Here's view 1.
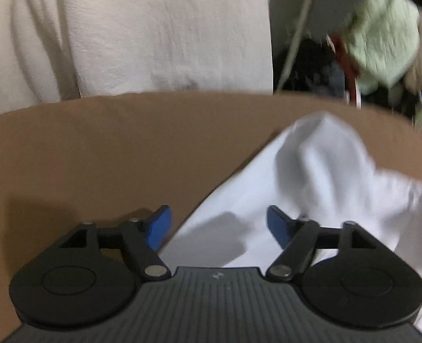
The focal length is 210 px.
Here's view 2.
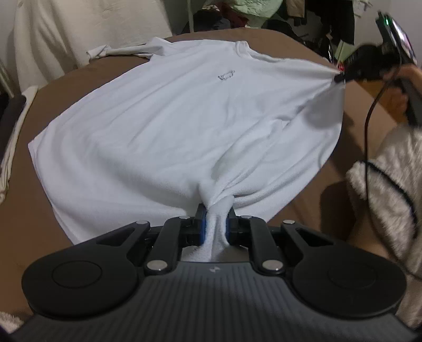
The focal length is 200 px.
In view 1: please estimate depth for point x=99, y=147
21.6 centimeters

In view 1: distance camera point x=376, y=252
5.9 centimeters

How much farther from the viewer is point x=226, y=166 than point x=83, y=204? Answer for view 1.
4.5 centimeters

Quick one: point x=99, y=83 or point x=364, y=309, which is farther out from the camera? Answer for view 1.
point x=99, y=83

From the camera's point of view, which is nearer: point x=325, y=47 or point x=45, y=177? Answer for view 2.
point x=45, y=177

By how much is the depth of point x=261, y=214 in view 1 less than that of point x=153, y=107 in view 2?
14.9 centimeters

